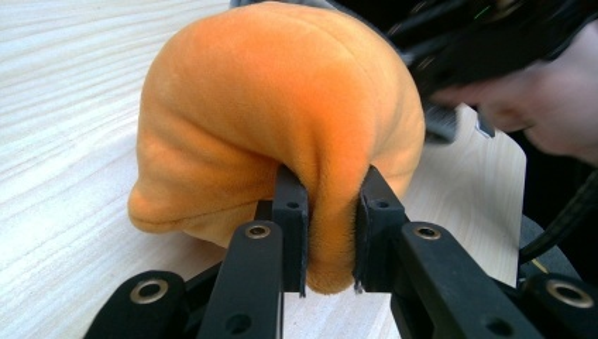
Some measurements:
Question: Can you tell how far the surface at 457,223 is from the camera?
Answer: around 25cm

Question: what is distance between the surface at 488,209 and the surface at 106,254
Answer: around 29cm

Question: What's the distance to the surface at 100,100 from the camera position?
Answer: around 19cm

